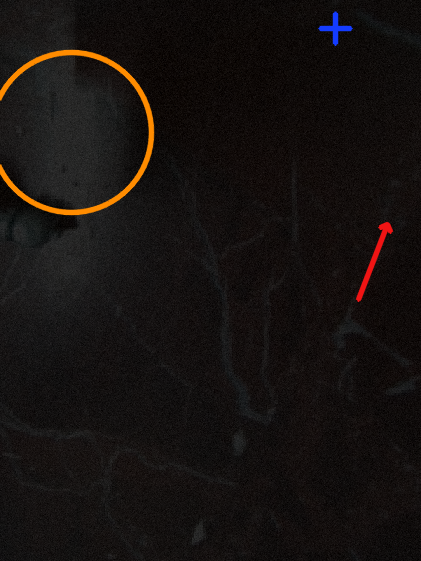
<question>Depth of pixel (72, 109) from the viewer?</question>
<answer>11.5 cm from the camera.</answer>
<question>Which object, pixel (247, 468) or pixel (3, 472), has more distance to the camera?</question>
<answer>My answer is pixel (3, 472).</answer>
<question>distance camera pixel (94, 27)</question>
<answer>10.2 cm from the camera.</answer>
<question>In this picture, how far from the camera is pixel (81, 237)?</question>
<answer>13.5 cm.</answer>
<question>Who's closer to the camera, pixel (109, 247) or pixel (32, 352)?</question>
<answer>Pretty sure it's pixel (109, 247).</answer>
